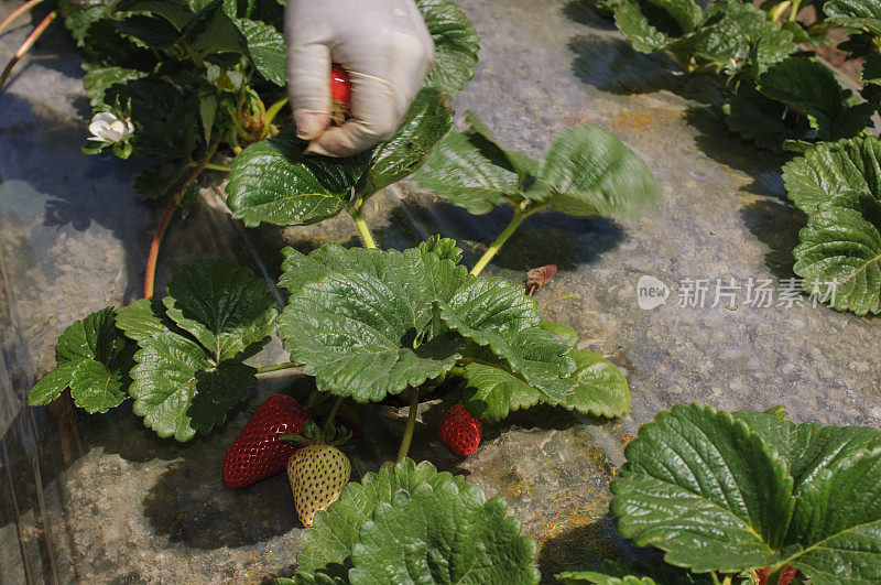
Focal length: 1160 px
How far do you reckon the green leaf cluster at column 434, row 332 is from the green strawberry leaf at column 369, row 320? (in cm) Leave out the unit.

2.6

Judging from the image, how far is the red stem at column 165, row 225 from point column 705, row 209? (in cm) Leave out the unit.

28.0

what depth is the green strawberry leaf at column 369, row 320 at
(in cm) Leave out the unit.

45.8

